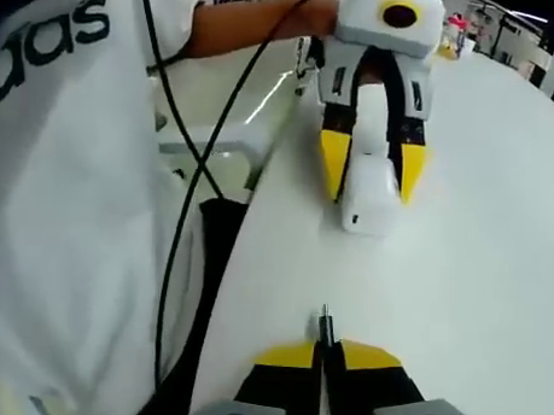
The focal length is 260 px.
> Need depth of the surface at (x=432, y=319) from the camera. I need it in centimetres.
Maybe 12.3 cm.
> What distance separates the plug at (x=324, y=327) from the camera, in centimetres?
Maybe 12.0 cm.
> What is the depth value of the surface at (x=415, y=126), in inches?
The surface at (x=415, y=126) sits about 6.5 in away.
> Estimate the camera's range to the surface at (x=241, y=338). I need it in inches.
Estimated at 5.1 in.
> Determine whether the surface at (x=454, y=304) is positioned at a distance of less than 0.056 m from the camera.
no
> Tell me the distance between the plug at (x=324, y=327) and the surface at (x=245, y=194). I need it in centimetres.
Just about 28.5 cm.
